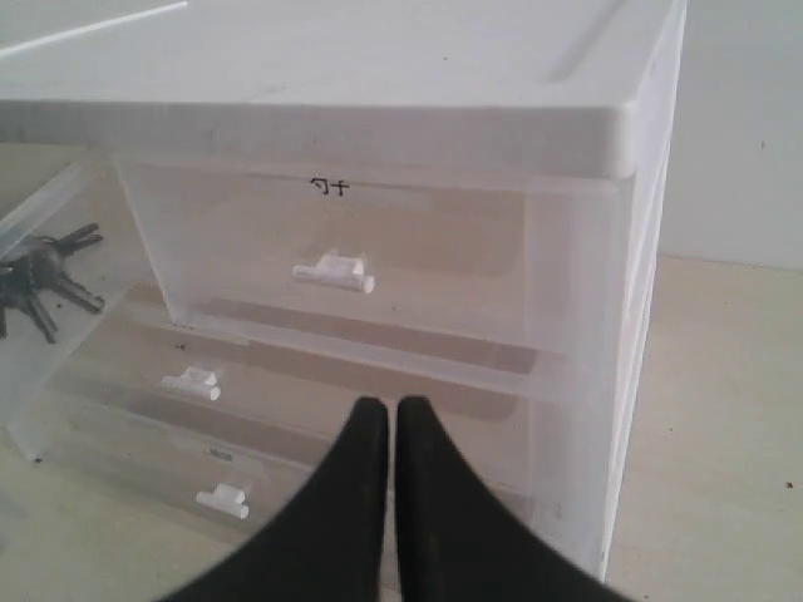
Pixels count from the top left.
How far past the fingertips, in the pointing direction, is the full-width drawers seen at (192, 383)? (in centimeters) about 29.2 centimeters
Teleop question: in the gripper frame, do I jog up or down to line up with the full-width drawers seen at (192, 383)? down
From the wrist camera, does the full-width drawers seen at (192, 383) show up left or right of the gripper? left
